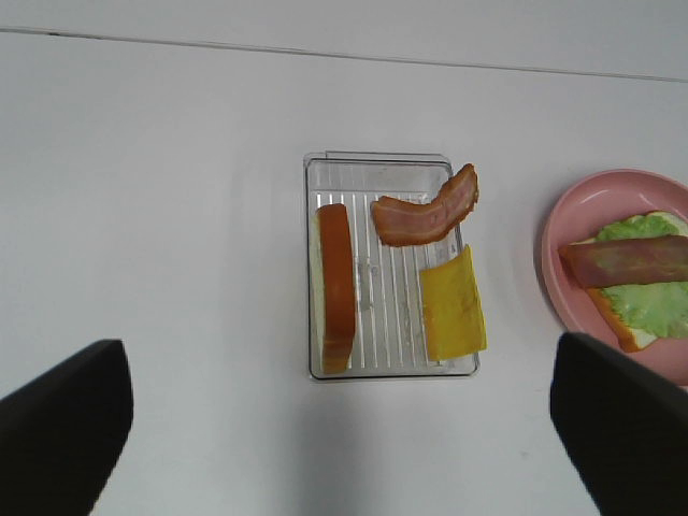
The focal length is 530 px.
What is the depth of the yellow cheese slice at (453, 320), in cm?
45.0
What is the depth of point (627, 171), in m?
0.524
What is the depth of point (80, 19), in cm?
53.8
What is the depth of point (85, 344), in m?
0.424
